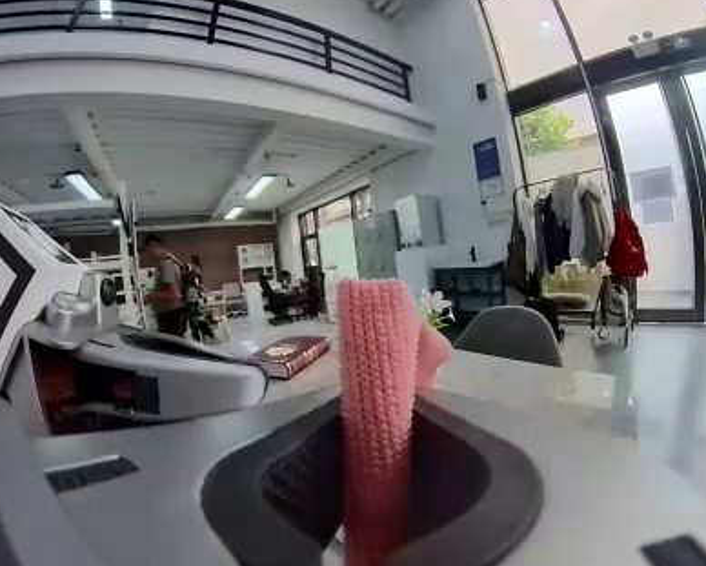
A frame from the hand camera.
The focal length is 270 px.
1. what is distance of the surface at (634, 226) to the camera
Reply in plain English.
I'd say 1.6 m.
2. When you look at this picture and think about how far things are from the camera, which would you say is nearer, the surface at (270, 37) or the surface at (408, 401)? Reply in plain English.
I'd say the surface at (408, 401).
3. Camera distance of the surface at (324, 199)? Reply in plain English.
Close to 5.2 m.
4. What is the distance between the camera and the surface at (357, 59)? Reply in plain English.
About 2.8 m from the camera.
